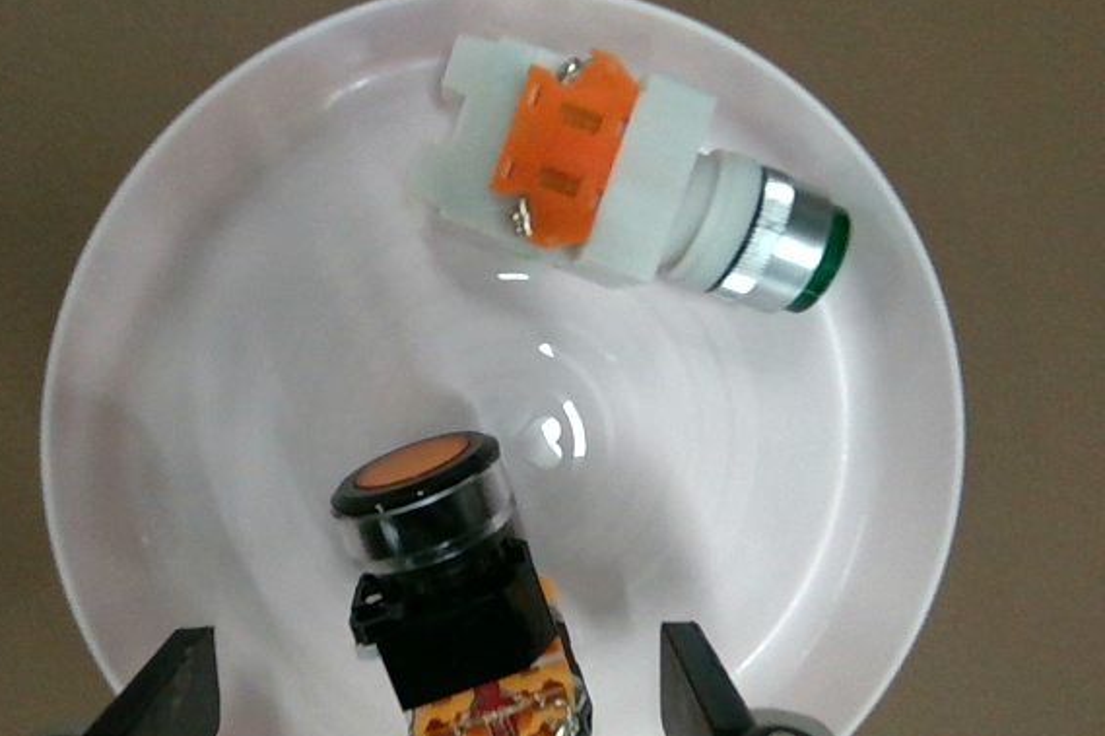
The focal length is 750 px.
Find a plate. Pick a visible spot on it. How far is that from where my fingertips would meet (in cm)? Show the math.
Where the fingertips would meet: at (438, 638), depth ≈ 16.4 cm
Plate: at (736, 468), depth ≈ 16.7 cm
Ahead = object depth - fingertip depth = 16.7 - 16.4 = 0.3 cm
Right of the fingertips ≈ 6.6 cm
Down from the fingertips ≈ -3.6 cm
Straight-line distance = √(ahead² + right² + down²) = √(0.3² + 6.6² + (-3.6)²) = 7.5 cm
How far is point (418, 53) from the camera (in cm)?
14.6
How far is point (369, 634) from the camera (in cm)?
14.0
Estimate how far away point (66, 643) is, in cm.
16.6
